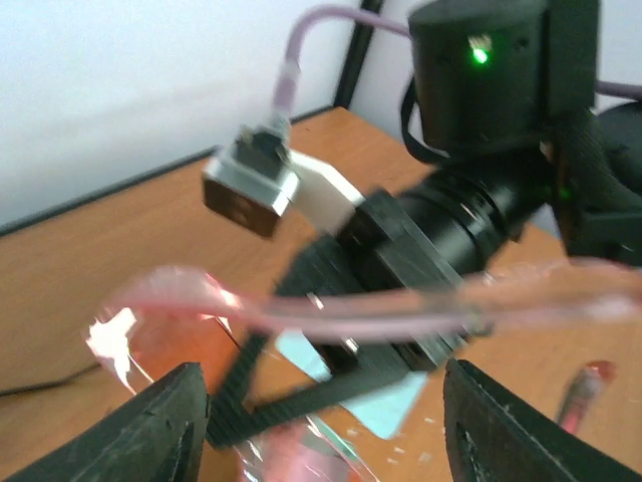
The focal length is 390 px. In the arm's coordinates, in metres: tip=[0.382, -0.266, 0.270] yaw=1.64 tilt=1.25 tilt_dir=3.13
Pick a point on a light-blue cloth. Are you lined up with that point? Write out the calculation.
Light-blue cloth: pixel (382, 411)
Spot straight below the gripper: (275, 478)
Gap right in the image ≈ 0.120 m
Gap up in the image ≈ 0.113 m
Image right, in the arm's axes = (cos(yaw), sin(yaw)) = (cos(1.64), sin(1.64)) = (-0.069, 0.998)
Image up, in the arm's axes = (-sin(yaw), cos(yaw)) = (-0.998, -0.069)
Move = gap right × image right + gap up × image up = 0.120 × (-0.069, 0.998) + 0.113 × (-0.998, -0.069) = (-0.121, 0.112) m
New position = tip + move = (0.382, -0.266) + (-0.121, 0.112) = (0.261, -0.154) m
Length of the move = √((-0.121)² + 0.112²) = 0.165 m
Lined up (within 0.02 m)? 0.165 ≥ 0.02, so no
